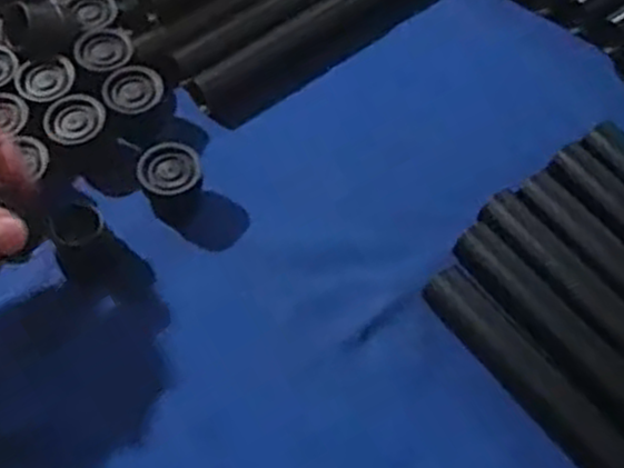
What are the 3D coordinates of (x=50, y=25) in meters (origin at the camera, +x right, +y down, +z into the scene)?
(-0.164, -0.131, 0.517)

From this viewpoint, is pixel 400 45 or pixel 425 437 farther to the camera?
pixel 400 45

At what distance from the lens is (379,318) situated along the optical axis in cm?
45.0

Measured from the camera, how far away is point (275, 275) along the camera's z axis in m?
0.466

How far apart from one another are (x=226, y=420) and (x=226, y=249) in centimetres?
10.2

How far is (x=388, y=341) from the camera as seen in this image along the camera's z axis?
17.41 inches

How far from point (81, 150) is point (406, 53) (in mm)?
220

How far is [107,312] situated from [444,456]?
19.1cm

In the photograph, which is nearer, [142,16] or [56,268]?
[56,268]

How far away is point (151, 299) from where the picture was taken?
0.456 metres

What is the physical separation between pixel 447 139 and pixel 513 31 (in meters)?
0.104

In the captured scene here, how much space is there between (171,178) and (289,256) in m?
0.079

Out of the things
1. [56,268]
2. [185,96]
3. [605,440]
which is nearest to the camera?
[605,440]

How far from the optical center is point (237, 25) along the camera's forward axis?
1.791 feet

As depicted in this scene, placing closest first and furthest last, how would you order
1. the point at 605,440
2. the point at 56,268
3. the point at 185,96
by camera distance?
the point at 605,440 < the point at 56,268 < the point at 185,96

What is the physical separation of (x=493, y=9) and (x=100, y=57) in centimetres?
26.4

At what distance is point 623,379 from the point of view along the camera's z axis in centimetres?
42.6

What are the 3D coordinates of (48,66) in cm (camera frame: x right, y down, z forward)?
(-16.1, -10.2, 50.3)

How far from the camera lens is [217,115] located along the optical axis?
20.62 inches

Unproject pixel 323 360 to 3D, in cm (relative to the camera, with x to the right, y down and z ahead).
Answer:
(0.5, 6.6, 43.7)

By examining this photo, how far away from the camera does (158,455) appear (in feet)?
1.344

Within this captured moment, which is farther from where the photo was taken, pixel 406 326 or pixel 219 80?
pixel 219 80

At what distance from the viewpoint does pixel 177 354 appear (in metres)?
0.440
